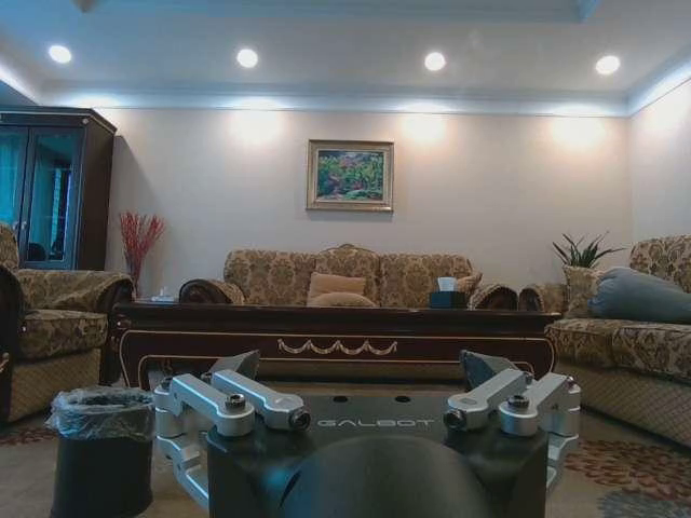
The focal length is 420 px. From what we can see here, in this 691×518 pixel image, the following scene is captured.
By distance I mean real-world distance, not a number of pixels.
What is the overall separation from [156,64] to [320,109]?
149.6cm

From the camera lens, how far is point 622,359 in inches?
70.39

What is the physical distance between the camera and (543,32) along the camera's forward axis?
3166 millimetres

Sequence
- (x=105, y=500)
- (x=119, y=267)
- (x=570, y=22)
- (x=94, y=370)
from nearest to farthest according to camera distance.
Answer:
(x=105, y=500), (x=94, y=370), (x=570, y=22), (x=119, y=267)

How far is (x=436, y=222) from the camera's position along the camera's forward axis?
3906mm

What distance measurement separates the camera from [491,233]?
3892mm

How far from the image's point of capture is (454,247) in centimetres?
387.7

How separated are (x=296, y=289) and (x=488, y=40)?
2489 mm

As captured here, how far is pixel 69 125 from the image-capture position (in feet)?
11.598

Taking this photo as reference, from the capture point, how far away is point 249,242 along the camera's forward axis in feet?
12.741

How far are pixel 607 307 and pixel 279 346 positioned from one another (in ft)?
5.600

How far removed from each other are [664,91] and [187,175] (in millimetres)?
4275

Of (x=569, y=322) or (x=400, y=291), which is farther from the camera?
(x=400, y=291)

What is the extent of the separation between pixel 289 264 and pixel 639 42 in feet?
10.719

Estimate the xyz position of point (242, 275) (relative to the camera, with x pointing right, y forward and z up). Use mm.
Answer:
(-817, 3526, -120)

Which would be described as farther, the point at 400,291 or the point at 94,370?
the point at 400,291

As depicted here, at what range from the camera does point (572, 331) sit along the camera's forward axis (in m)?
2.144

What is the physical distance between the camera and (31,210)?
3485 millimetres

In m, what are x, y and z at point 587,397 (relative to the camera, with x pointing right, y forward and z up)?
(1.227, 2.079, -0.678)

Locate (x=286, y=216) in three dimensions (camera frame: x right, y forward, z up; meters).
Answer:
(-0.497, 3.914, 0.416)

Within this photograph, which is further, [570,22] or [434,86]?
[434,86]

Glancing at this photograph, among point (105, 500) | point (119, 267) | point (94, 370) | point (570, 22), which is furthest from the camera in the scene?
point (119, 267)

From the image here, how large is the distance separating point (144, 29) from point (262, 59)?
3.052 feet
